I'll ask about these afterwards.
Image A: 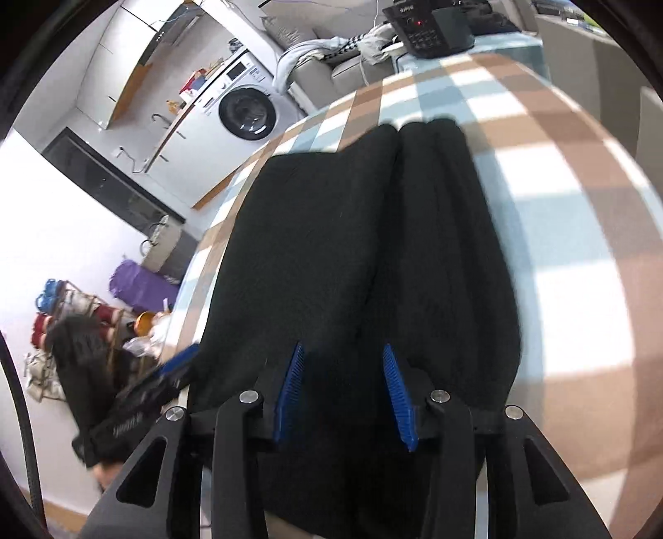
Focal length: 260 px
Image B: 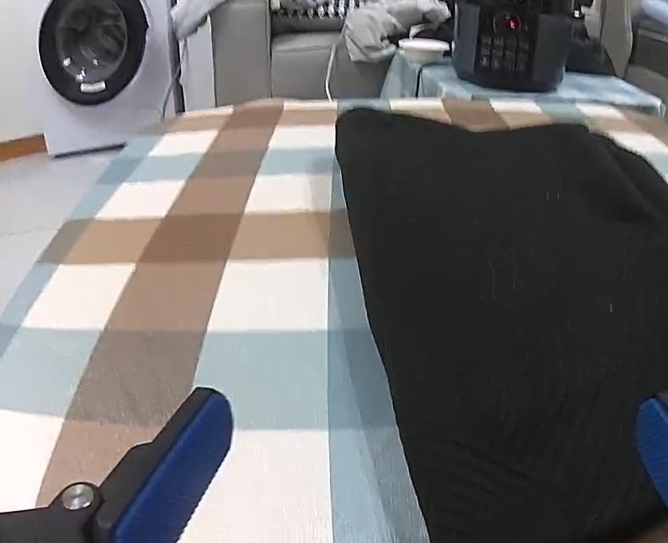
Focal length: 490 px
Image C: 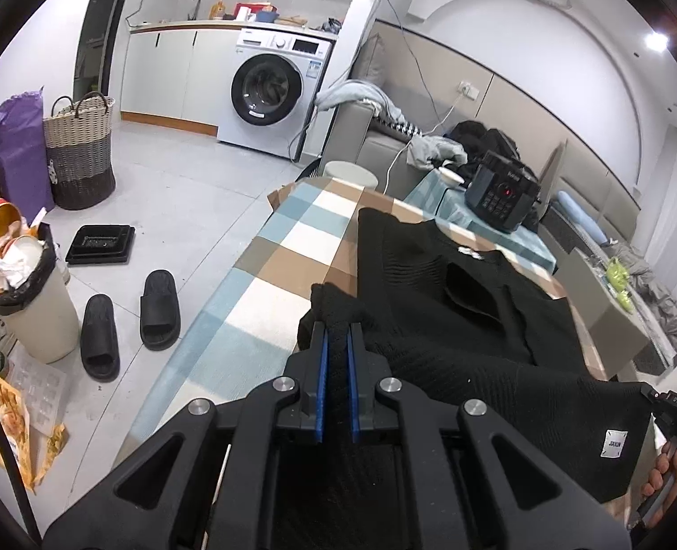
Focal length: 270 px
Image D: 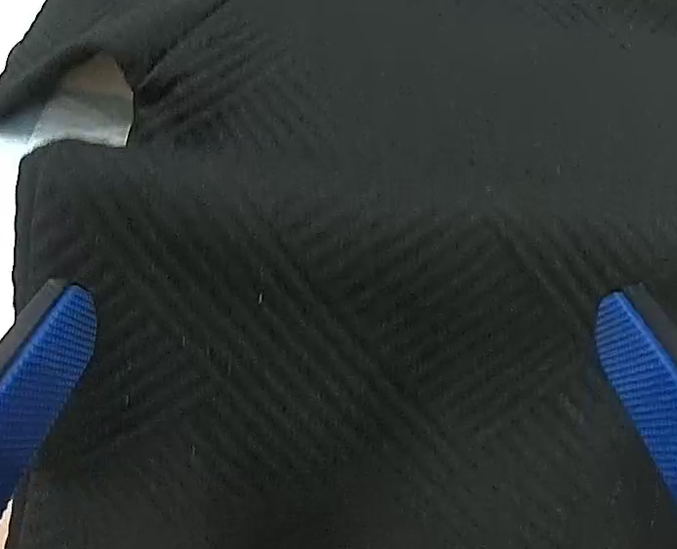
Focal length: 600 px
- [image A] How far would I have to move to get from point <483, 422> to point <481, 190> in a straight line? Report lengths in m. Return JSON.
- {"result_m": 0.165}
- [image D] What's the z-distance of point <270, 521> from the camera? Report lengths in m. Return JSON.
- {"result_m": 0.182}
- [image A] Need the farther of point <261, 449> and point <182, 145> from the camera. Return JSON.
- {"result": "point <182, 145>"}
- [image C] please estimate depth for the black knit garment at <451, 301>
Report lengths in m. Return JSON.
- {"result_m": 0.381}
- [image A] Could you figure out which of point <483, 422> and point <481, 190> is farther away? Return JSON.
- {"result": "point <481, 190>"}
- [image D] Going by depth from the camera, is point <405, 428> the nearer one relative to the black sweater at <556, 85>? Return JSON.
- {"result": true}
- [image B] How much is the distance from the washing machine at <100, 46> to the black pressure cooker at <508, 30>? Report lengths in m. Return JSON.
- {"result_m": 1.744}
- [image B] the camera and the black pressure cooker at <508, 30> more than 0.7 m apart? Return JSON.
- {"result": true}
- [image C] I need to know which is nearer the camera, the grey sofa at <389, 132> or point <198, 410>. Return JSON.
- {"result": "point <198, 410>"}
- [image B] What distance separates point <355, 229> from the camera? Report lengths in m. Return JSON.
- {"result_m": 0.329}
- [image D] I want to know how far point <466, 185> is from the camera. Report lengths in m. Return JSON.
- {"result_m": 0.211}
